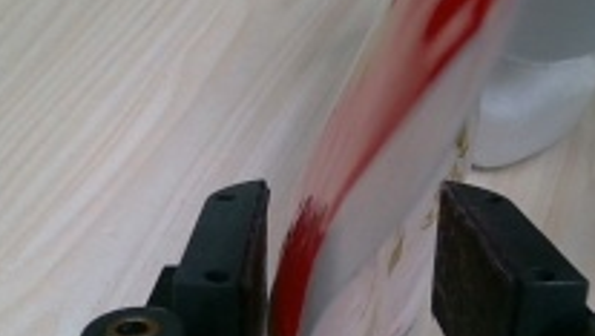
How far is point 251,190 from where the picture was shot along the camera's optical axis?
10.9cm

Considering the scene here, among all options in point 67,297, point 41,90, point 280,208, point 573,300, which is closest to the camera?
point 573,300

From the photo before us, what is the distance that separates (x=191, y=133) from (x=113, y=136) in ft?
0.12

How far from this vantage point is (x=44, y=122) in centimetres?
29.4

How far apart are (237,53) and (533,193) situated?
15.9cm

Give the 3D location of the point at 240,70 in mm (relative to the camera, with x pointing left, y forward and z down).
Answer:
(28, 317, -48)

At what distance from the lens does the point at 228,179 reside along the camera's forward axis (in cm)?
27.6

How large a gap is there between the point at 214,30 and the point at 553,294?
283 millimetres

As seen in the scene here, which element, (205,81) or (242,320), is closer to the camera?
(242,320)

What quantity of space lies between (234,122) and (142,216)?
0.06 metres

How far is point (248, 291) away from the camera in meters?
0.08

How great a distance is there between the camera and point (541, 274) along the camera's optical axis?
7.9cm

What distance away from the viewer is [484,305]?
0.09 meters

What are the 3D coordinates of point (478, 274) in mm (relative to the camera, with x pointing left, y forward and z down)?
(-26, 87, 15)

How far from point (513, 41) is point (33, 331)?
206 millimetres

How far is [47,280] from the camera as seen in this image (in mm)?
244

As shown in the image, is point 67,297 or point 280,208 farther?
point 280,208

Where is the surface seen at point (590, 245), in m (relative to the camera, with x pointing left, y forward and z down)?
(-0.124, 0.259, 0.033)

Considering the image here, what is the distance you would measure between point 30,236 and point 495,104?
0.647ft

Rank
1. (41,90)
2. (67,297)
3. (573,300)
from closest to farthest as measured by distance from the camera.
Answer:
(573,300), (67,297), (41,90)

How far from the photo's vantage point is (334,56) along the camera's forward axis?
12.80 inches

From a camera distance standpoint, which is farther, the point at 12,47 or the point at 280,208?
the point at 12,47

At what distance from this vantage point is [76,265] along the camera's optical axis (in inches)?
9.79
